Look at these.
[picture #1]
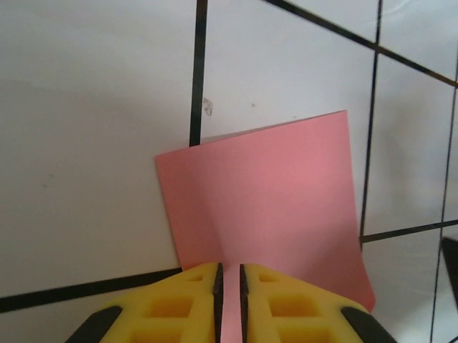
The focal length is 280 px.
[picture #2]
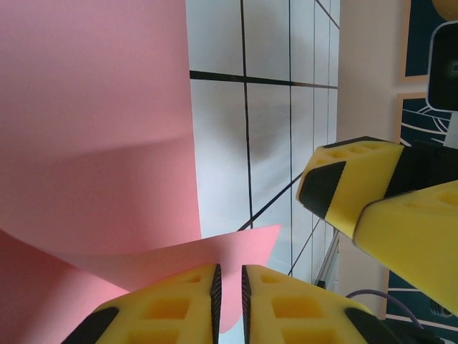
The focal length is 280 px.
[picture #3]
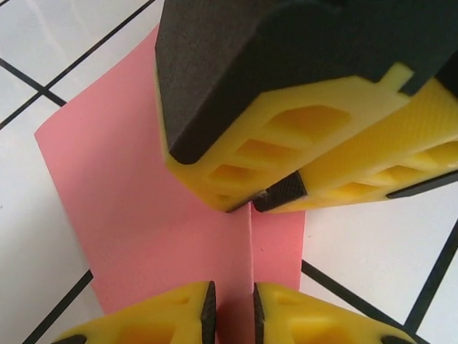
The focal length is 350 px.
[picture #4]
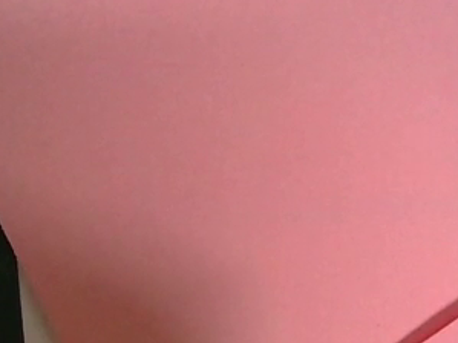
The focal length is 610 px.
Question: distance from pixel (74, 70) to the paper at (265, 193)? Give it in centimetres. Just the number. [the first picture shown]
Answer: 7.5

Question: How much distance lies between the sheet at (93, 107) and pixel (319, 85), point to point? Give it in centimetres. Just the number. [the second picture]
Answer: 35.2

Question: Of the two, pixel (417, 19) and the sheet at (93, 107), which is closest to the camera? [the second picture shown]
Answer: sheet at (93, 107)

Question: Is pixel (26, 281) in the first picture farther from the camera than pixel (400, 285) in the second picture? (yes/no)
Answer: No.

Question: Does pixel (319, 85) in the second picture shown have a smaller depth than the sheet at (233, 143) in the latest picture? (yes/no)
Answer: No.

